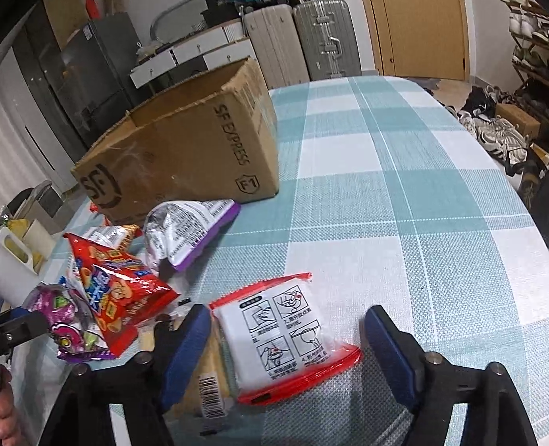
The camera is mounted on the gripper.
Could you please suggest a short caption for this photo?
Colourful packets beside a cardboard box
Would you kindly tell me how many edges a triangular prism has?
Nine edges
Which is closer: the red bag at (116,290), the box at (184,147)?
The red bag.
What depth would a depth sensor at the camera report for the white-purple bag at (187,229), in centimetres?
16.2 cm.
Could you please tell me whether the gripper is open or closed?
It is open
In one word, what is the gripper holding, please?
Nothing
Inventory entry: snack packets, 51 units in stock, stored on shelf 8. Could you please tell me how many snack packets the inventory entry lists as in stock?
The entry lists 51 units in stock.
